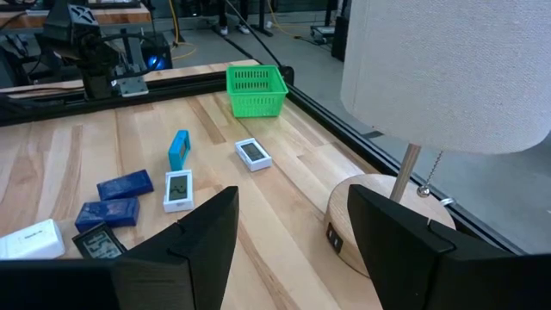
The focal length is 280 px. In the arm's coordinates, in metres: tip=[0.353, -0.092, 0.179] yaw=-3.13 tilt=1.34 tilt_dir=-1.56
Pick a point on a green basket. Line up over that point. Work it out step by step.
Green basket: pixel (264, 102)
Where the gripper would land: below the picture
Error right in the picture ≈ -0.026 m
Error up in the picture ≈ 0.418 m
Picture right, in the arm's axes = (cos(yaw), sin(yaw)) = (cos(-3.13), sin(-3.13)) = (-1.000, -0.012)
Picture up, in the arm's axes = (-sin(yaw), cos(yaw)) = (0.012, -1.000)
Move = error right × picture right + error up × picture up = -0.026 × (-1.000, -0.012) + 0.418 × (0.012, -1.000) = (0.031, -0.418) m
New position = tip + move = (0.353, -0.092) + (0.031, -0.418) = (0.384, -0.510) m
Distance to move = √(0.031² + (-0.418)²) = 0.419 m
Lined up already (within 0.02 m)? 0.419 ≥ 0.02, so no
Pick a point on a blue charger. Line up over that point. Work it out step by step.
Blue charger: pixel (181, 146)
Where the gripper would land: below the picture
Error right in the picture ≈ -0.147 m
Error up in the picture ≈ 0.270 m
Picture right, in the arm's axes = (cos(yaw), sin(yaw)) = (cos(-3.13), sin(-3.13)) = (-1.000, -0.012)
Picture up, in the arm's axes = (-sin(yaw), cos(yaw)) = (0.012, -1.000)
Move = error right × picture right + error up × picture up = -0.147 × (-1.000, -0.012) + 0.270 × (0.012, -1.000) = (0.150, -0.268) m
New position = tip + move = (0.353, -0.092) + (0.150, -0.268) = (0.503, -0.360) m
Distance to move = √(0.150² + (-0.268)²) = 0.307 m
Lined up already (within 0.02 m)? 0.307 ≥ 0.02, so no
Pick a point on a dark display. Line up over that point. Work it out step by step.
Dark display: pixel (178, 181)
Where the gripper would land: below the picture
Error right in the picture ≈ -0.138 m
Error up in the picture ≈ 0.213 m
Picture right, in the arm's axes = (cos(yaw), sin(yaw)) = (cos(-3.13), sin(-3.13)) = (-1.000, -0.012)
Picture up, in the arm's axes = (-sin(yaw), cos(yaw)) = (0.012, -1.000)
Move = error right × picture right + error up × picture up = -0.138 × (-1.000, -0.012) + 0.213 × (0.012, -1.000) = (0.141, -0.211) m
New position = tip + move = (0.353, -0.092) + (0.141, -0.211) = (0.494, -0.303) m
Distance to move = √(0.141² + (-0.211)²) = 0.254 m
Lined up already (within 0.02 m)? 0.254 ≥ 0.02, so no
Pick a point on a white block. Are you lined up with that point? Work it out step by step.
White block: pixel (182, 203)
Where the gripper would land: below the picture
Error right in the picture ≈ -0.122 m
Error up in the picture ≈ 0.173 m
Picture right, in the arm's axes = (cos(yaw), sin(yaw)) = (cos(-3.13), sin(-3.13)) = (-1.000, -0.012)
Picture up, in the arm's axes = (-sin(yaw), cos(yaw)) = (0.012, -1.000)
Move = error right × picture right + error up × picture up = -0.122 × (-1.000, -0.012) + 0.173 × (0.012, -1.000) = (0.124, -0.172) m
New position = tip + move = (0.353, -0.092) + (0.124, -0.172) = (0.477, -0.264) m
Distance to move = √(0.124² + (-0.172)²) = 0.212 m
Lined up (within 0.02 m)? 0.212 ≥ 0.02, so no
